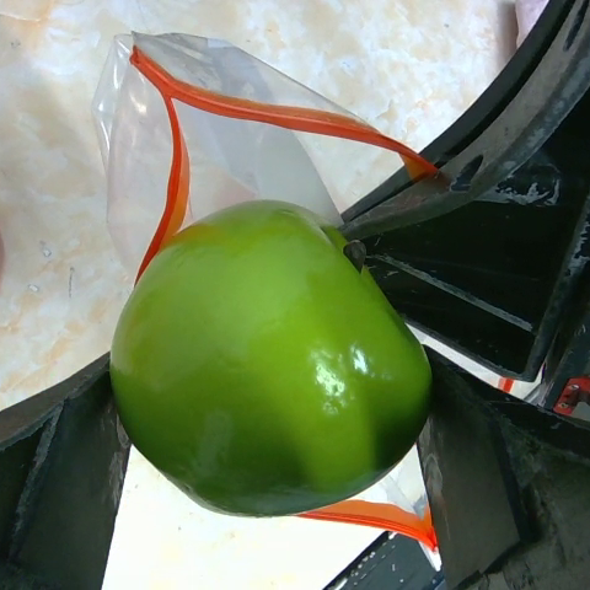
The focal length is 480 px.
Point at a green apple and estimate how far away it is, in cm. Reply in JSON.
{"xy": [271, 377], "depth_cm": 9.7}
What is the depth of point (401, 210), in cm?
12.2
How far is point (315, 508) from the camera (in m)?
0.11
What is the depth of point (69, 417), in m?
0.10
